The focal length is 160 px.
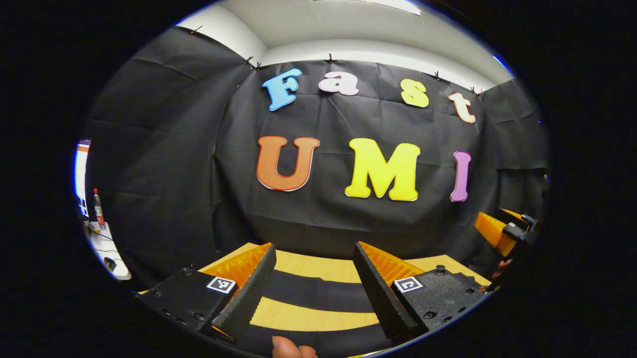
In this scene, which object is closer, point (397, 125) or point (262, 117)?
point (397, 125)

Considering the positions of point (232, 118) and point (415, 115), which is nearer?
point (415, 115)

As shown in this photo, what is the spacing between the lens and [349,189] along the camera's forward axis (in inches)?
26.53

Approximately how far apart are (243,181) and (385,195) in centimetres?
69.6

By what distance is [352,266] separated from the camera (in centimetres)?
57.4

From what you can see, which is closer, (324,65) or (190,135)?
(190,135)

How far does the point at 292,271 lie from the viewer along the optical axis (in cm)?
50.2

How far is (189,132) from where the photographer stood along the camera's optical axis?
614mm

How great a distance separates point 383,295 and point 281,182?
0.708 m

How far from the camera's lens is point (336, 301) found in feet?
1.118

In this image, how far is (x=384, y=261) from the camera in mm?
106

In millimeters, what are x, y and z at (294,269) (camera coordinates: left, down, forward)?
(86, 383, 520)

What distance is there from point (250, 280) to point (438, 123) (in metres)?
0.961

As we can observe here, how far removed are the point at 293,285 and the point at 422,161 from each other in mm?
778

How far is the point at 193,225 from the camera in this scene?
644mm

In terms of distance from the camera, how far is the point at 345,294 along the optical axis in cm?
37.8

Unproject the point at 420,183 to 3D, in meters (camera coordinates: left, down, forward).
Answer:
(-0.470, 0.009, 0.618)

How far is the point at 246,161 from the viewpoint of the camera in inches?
30.64

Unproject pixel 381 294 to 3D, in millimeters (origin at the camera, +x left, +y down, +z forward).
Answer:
(-40, 79, 69)

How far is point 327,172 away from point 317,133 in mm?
234

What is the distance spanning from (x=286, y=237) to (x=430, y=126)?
95.6 centimetres
